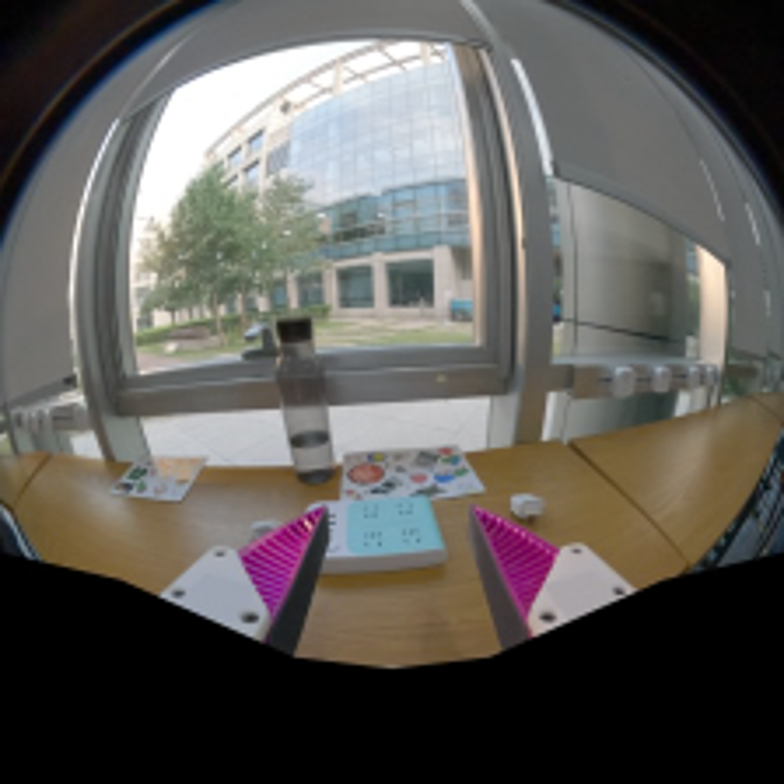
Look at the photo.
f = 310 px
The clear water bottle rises 24 cm from the table.
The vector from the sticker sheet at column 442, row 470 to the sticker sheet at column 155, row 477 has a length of 54 cm.
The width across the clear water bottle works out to 6 cm.
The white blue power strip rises 3 cm from the table.
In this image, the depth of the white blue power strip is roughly 31 cm.
